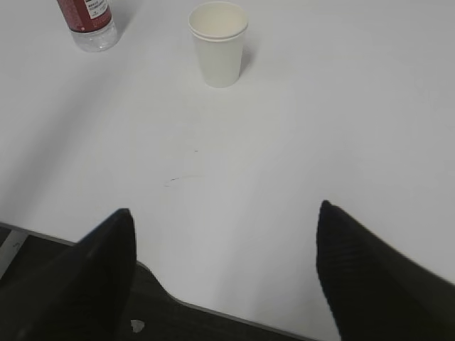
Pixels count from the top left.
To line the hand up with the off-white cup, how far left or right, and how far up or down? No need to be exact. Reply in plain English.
About 0 cm left and 4 cm up.
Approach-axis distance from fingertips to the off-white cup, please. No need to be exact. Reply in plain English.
About 39 cm along the axis.
